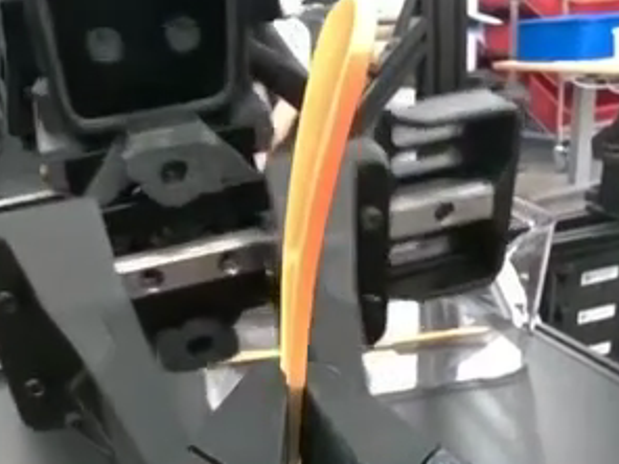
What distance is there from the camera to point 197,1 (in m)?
0.159

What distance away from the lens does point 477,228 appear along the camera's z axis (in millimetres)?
205

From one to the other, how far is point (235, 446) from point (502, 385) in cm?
41.3

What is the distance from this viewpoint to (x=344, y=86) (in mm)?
96

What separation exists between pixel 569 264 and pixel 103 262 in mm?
621

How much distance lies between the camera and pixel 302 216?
10.2 centimetres

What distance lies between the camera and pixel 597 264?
0.700 m

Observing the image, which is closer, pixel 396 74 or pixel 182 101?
pixel 182 101

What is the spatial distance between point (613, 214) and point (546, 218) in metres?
0.319

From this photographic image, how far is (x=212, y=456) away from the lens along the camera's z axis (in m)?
0.070

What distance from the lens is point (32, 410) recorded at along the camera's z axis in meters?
0.150

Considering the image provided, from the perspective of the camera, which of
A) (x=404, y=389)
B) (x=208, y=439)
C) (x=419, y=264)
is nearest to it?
(x=208, y=439)

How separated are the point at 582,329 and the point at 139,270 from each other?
644 millimetres

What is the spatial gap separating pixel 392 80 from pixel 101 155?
0.453 meters

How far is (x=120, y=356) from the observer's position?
0.429 ft

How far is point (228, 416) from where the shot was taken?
0.268ft

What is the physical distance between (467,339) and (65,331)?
0.407 metres

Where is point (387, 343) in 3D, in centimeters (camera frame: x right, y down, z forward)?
(5.5, 8.1, 49.5)

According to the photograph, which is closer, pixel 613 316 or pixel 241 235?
pixel 241 235

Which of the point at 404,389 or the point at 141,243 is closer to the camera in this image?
the point at 141,243

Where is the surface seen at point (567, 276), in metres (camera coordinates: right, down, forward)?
(0.248, 0.045, 0.690)

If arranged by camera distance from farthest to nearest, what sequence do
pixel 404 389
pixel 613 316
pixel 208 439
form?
pixel 613 316
pixel 404 389
pixel 208 439

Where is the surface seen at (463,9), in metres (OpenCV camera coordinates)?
(0.124, -0.182, 0.588)
